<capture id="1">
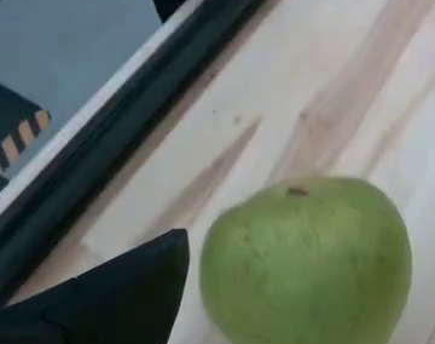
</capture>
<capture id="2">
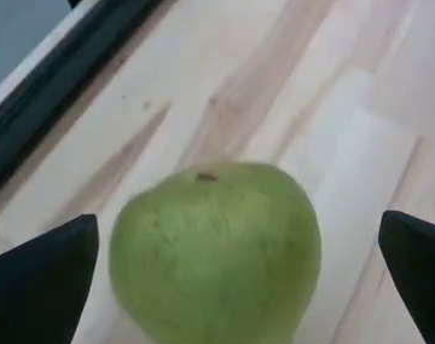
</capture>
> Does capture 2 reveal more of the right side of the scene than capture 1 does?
yes
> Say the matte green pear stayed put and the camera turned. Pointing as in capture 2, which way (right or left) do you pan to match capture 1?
left
